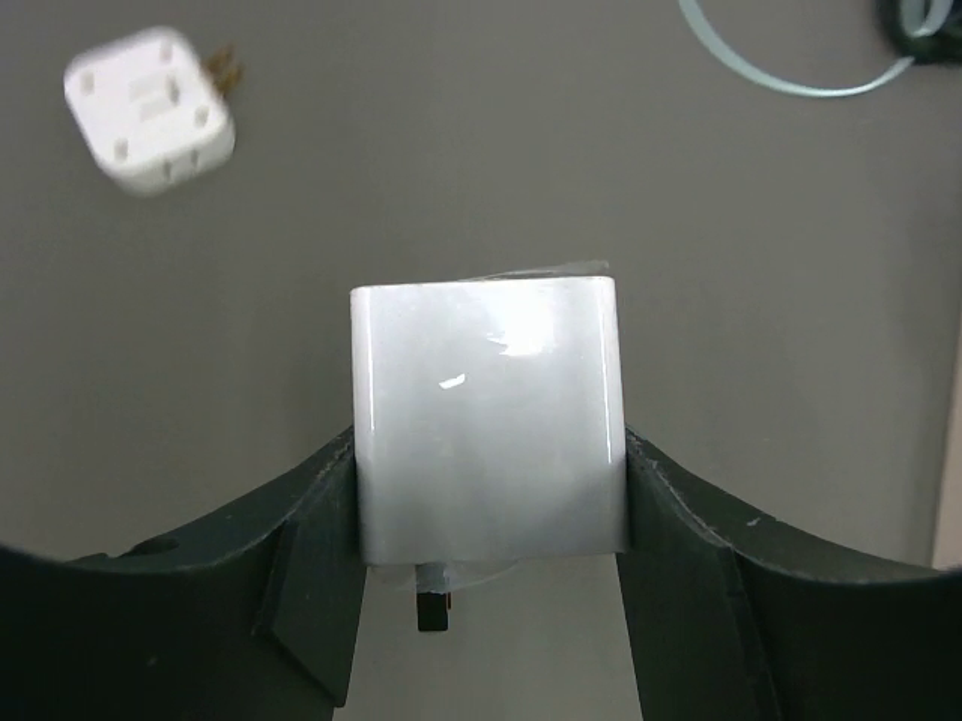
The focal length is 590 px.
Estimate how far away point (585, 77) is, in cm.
29.1
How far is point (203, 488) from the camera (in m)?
0.223
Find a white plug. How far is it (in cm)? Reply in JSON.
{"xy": [152, 116], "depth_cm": 24.9}
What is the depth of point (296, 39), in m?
0.287
